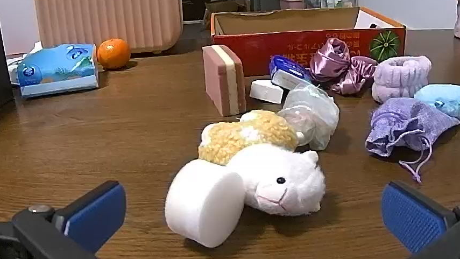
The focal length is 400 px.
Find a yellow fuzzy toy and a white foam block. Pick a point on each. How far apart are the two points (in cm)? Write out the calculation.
Yellow fuzzy toy: at (223, 139), depth ≈ 33.2 cm
White foam block: at (204, 202), depth ≈ 25.9 cm
Offset in the image plane ≈ 3.4 cm
Depth offset = 33.2 - 25.9 = 7.3 cm
Straight-line distance = √(offset in the image plane² + depth offset²) = √(3.4² + 7.3²) = 8.1 cm
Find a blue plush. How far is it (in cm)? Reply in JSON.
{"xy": [459, 100], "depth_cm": 43.8}
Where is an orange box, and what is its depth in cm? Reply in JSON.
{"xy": [294, 35], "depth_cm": 63.1}
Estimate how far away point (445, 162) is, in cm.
37.2
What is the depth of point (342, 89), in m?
0.548
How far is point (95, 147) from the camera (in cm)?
43.6
